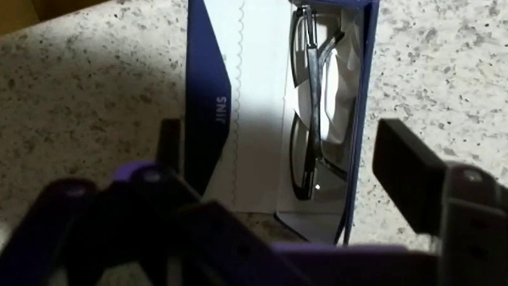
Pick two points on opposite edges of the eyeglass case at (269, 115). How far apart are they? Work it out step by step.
Real size ≈ 12.3 cm
Opposite edges: (185, 112), (363, 120)
Apparent size = √((363 - 185)² + (120 - 112)²) = 178 px
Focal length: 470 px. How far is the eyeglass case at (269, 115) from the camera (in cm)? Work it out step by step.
Distance from the camera = focal length · real size / apparent size = 470 · 12.3 / 178 = 32.5 cm
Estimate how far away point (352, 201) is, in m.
0.31
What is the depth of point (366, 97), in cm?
29.7
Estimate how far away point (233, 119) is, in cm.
34.4
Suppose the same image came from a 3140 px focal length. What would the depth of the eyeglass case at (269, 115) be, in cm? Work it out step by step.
Distance from the camera = focal length · real size / apparent size = 3140 · 12.3 / 178 = 217.0 cm
